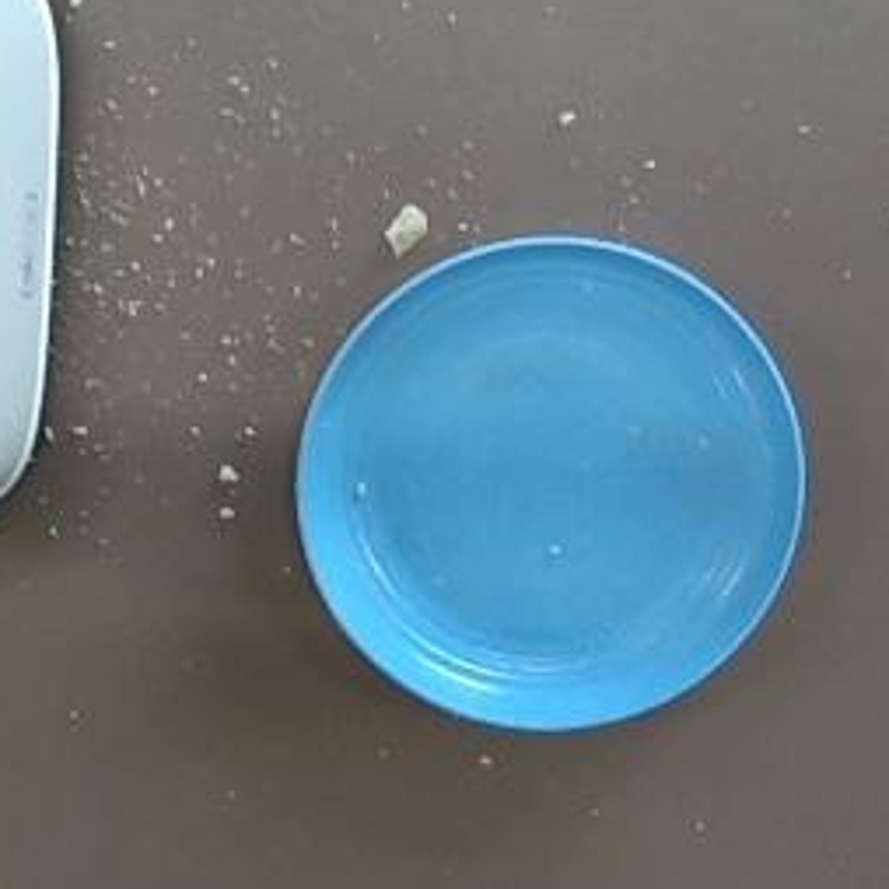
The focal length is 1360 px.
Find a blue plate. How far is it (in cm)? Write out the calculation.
Pixel: (554, 453)
Opposite edges: (299, 484), (803, 484)
Span in the image = 803 - 299 = 504 px
True span ≈ 19.6 cm
Depth = focal length * true span / span in the image = 1360 * 19.6 / 504 = 52.9 cm
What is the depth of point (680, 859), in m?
0.59
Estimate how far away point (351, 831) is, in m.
0.58
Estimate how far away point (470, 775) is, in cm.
57.9
